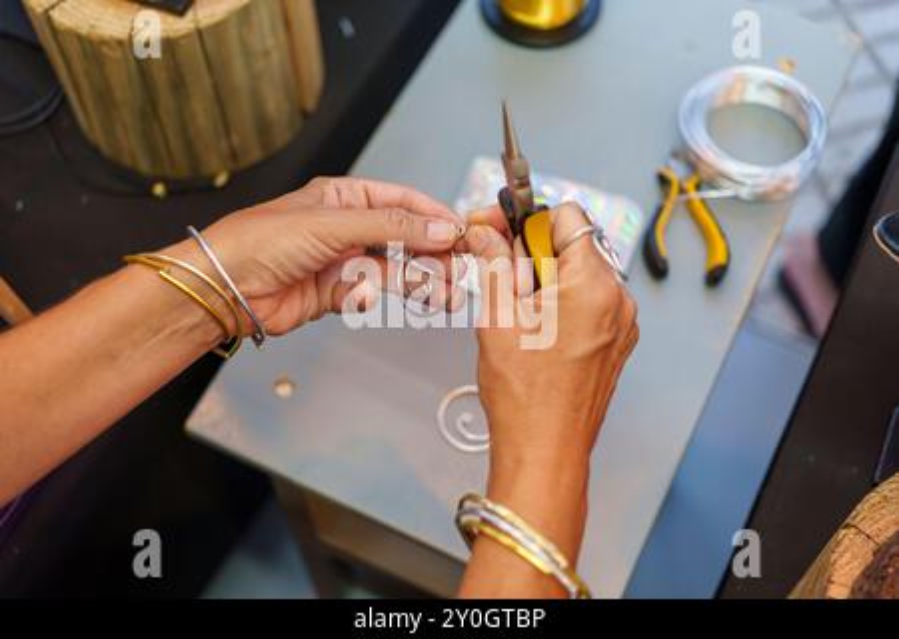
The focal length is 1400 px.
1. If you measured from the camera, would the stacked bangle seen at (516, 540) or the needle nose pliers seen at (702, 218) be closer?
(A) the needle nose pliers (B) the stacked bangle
(B) the stacked bangle
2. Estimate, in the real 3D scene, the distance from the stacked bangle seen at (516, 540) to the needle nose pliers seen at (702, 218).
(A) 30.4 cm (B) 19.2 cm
(A) 30.4 cm
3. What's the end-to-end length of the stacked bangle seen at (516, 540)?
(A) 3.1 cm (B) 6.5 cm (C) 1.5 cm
(B) 6.5 cm
